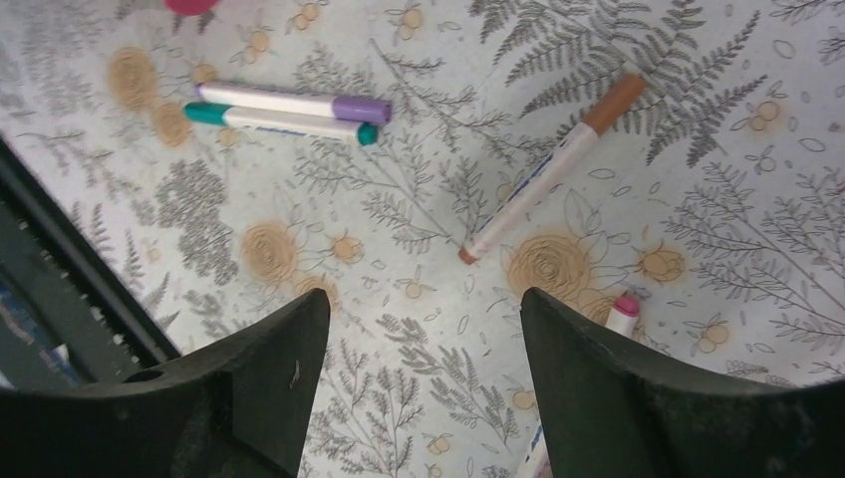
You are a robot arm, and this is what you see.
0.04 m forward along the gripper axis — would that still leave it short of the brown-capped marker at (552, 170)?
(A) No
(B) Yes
B
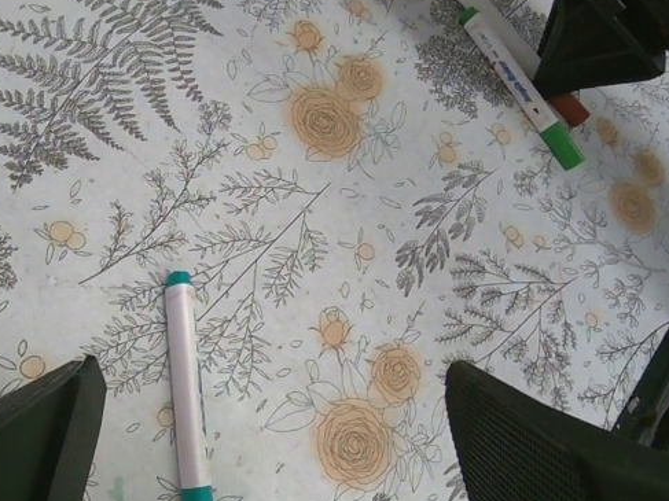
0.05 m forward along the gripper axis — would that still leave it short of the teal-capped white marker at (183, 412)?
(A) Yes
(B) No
B
